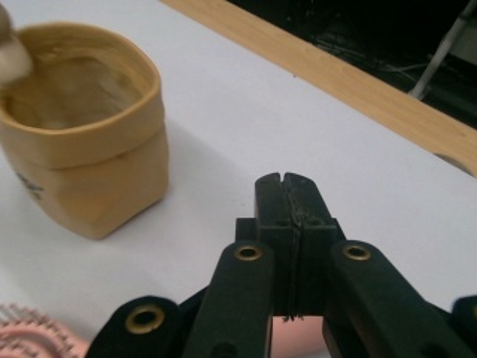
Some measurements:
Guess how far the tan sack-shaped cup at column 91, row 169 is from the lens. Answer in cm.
Maybe 13.0 centimetres.
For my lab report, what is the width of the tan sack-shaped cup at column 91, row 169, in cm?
Just about 7.0 centimetres.
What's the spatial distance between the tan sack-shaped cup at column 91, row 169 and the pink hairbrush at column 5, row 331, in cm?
Best guess: 7.7 centimetres.
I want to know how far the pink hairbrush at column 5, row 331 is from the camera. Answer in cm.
That's 13.4 centimetres.
